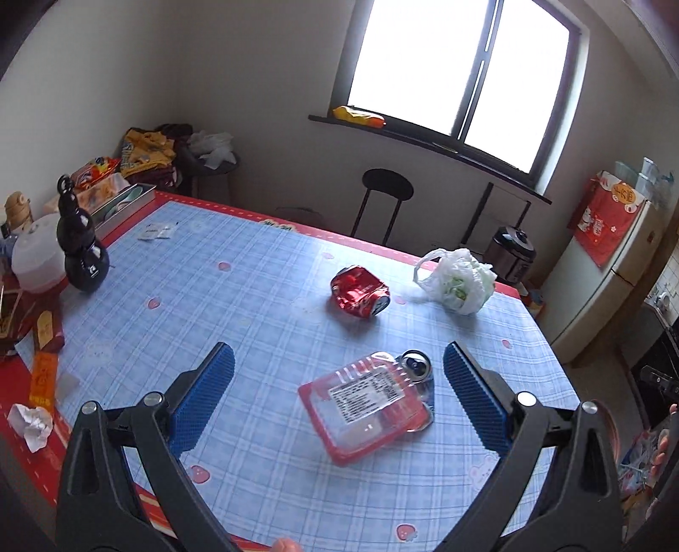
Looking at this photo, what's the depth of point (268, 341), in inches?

~14.8 inches

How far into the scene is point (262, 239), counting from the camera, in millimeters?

~573 millimeters

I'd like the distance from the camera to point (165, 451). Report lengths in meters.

~0.042 meters

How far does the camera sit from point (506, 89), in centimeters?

~101.5 centimeters

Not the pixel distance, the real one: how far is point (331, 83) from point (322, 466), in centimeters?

~133.8 centimeters

